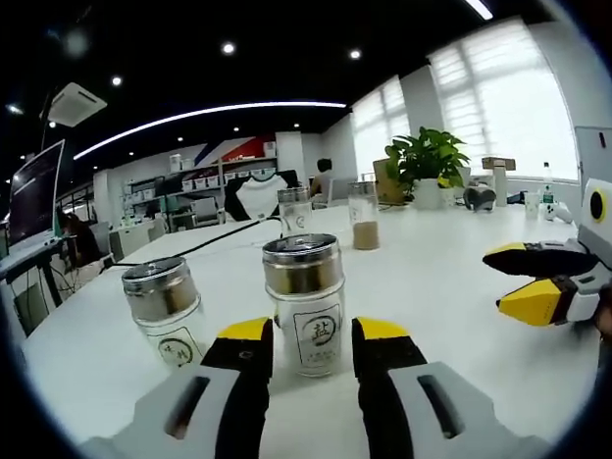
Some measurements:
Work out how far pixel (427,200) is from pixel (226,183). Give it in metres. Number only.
4.648
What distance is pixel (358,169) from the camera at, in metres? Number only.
4.118
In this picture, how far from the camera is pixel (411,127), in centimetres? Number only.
244.0
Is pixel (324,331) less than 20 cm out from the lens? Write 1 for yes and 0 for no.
1
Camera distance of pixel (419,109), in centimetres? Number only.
218.8
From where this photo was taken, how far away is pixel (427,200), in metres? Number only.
0.750
